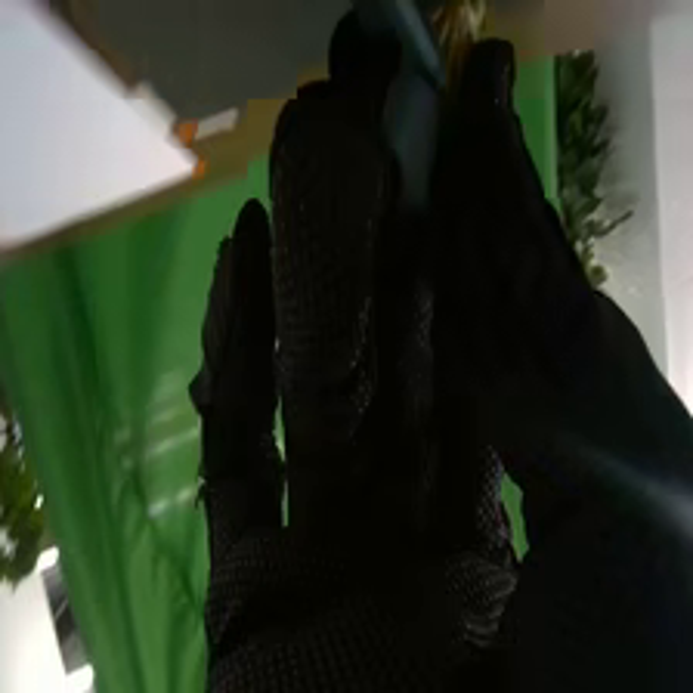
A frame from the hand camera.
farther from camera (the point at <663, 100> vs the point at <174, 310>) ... point at <663, 100>
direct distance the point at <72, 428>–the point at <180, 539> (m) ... 0.41
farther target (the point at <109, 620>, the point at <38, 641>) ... point at <38, 641>
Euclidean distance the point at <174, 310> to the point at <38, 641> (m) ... 2.87
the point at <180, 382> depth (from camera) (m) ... 1.22
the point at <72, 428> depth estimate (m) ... 1.15
